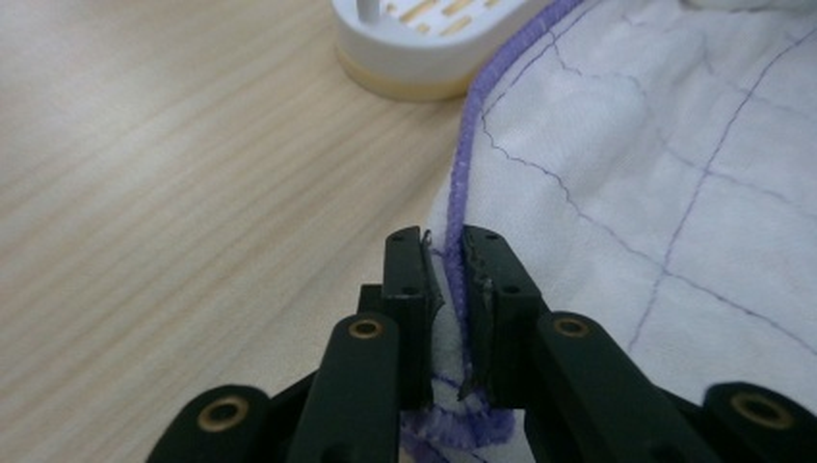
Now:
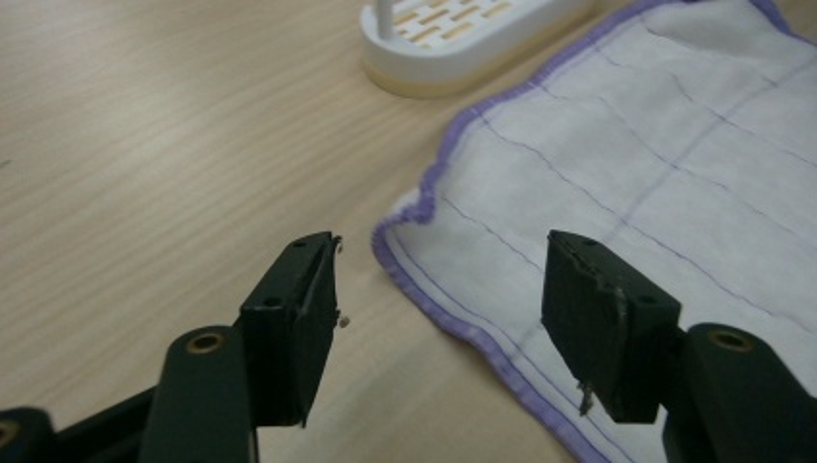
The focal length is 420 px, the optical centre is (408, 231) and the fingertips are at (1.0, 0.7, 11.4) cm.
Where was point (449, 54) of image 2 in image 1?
[451, 45]
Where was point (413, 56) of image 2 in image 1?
[405, 47]
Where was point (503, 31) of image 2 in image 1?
[511, 16]
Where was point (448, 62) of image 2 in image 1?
[449, 55]
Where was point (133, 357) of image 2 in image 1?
out of view
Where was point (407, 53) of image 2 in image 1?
[398, 42]
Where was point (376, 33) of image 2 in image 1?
[356, 15]
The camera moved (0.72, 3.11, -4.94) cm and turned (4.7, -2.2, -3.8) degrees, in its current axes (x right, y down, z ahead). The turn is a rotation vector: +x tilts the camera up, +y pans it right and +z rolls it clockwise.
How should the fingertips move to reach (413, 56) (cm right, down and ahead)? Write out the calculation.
Same point in image 1: (405, 47)
Lens distortion: small
With the camera's turn undone = (405, 47) rotated by (-4.7, 2.2, 3.8) degrees = (432, 87)
Shift in y = 87 - 56 = 31 px
Pixels from centre = 87 - 231 = -144 px
Depth = (focal length * move down - pixels from centre * move ahead) / shift = (420 * 3.11 - (-144) * (-4.94)) / 31 = (1306.2 - 711.36) / 31 = 594.84 / 31 = 19.2 cm
Right of the camera = (x - centre x) * depth / focal length = (413 - 408) * 19.2 / 420 = 0.2 cm
Down from the camera = (y - centre y) * depth / focal length = (56 - 231) * 19.2 / 420 = -8.0 cm
Offset = (right, down, depth) - fingertips = (0.2, -8.0, 19.2) - (1.0, 0.7, 11.4) = (-0.8, -8.7, 7.8) cm
Between the fingers? no
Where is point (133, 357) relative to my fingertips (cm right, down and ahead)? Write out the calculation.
Same point in image 1: out of view, so can't triangulate
Estimated depth: about 14.3 cm
Right of the camera = (x - centre x) * depth / focal length = (133 - 408) * 14.3 / 420 = -9.4 cm
Down from the camera = (y - centre y) * depth / focal length = (357 - 231) * 14.3 / 420 = 4.3 cm
Offset = (right, down, depth) - fingertips = (-9.4, 4.3, 14.3) - (1.0, 0.7, 11.4) = (-10.4, 3.6, 2.9) cm
Between the fingers? no
